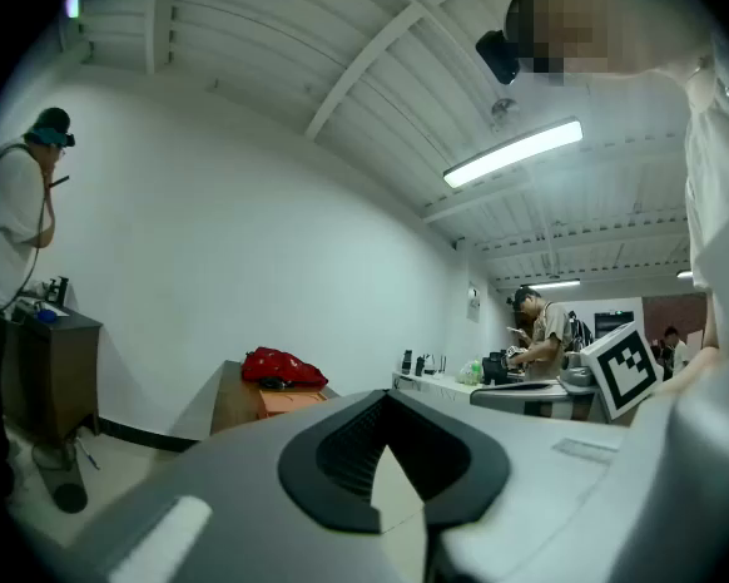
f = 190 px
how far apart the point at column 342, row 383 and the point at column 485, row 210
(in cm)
Just about 260.1 cm.
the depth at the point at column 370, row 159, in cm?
About 178.0 cm.
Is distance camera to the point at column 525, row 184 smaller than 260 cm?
yes
